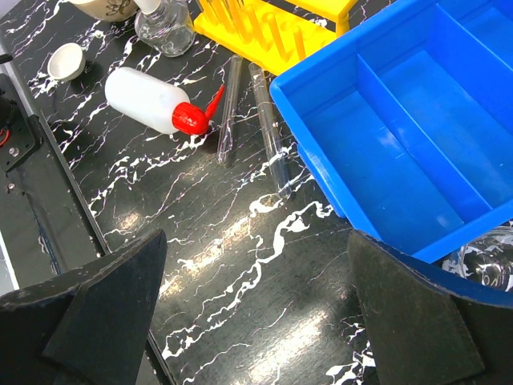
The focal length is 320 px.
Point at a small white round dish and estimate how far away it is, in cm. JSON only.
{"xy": [66, 64], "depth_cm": 48.8}
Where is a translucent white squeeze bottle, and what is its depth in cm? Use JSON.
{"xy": [159, 104], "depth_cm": 36.6}
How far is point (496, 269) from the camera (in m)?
0.27
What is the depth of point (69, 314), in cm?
7.3
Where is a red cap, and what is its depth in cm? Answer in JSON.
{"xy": [189, 119], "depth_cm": 35.9}
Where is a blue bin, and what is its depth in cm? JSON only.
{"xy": [397, 112], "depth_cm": 28.0}
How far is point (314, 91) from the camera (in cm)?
31.2
